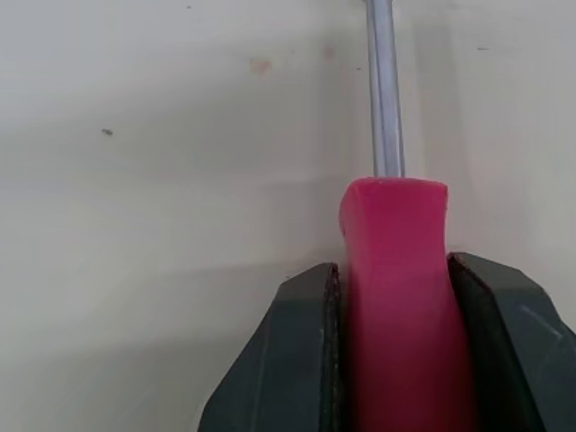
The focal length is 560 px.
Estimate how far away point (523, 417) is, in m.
0.062
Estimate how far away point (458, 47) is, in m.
0.127
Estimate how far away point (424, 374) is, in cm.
7.8
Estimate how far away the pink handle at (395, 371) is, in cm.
7.9
